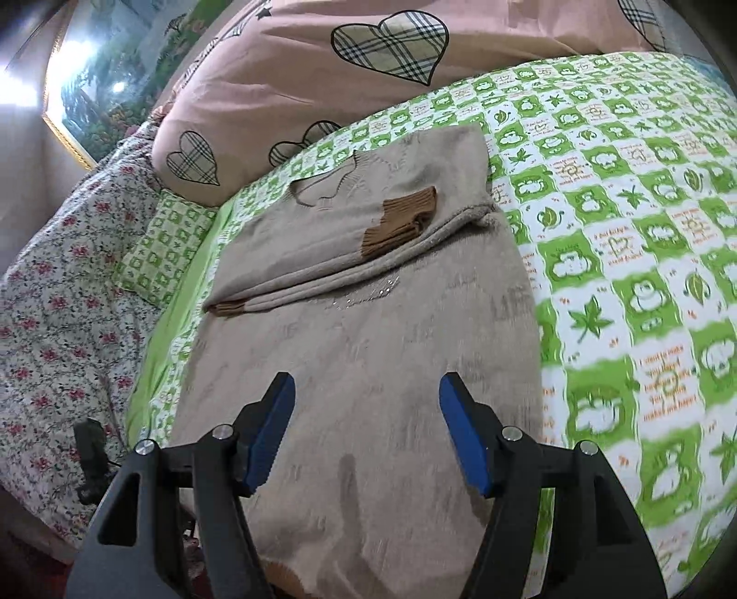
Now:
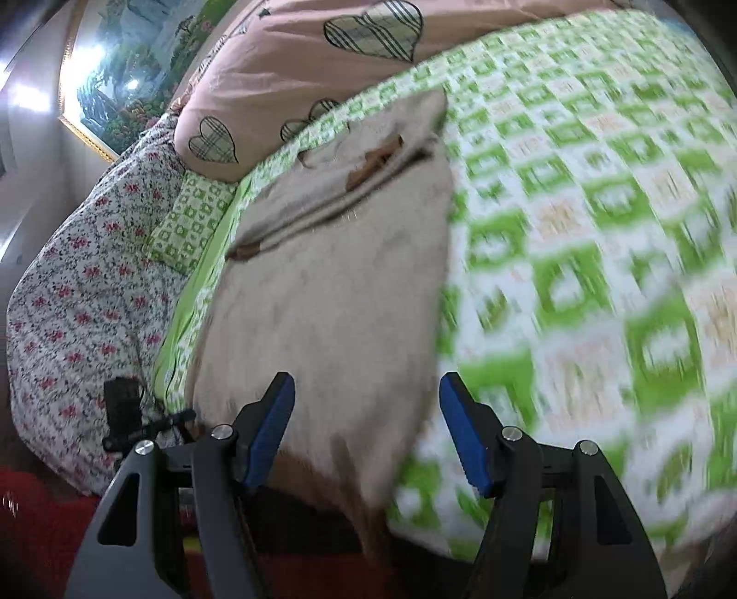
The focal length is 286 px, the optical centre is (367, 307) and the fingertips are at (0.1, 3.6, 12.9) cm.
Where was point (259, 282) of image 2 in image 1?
[247, 352]
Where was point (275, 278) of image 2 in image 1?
[268, 352]
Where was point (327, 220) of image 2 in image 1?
[336, 291]
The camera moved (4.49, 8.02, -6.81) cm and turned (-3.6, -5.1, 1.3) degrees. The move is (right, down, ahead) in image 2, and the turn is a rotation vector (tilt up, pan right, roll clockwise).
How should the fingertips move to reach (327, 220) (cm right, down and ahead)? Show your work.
In image 1: (336, 291)
Lens distortion: too large to triangulate
Depth ~ 34.0 cm
Right of the camera ~ -4.9 cm
Down from the camera ~ -10.9 cm
From the fingertips = (right, down, depth) - fingertips = (-4.9, -10.9, 34.0) - (0.1, 3.6, 12.9) = (-5.0, -14.5, 21.1) cm
Between the fingers? no
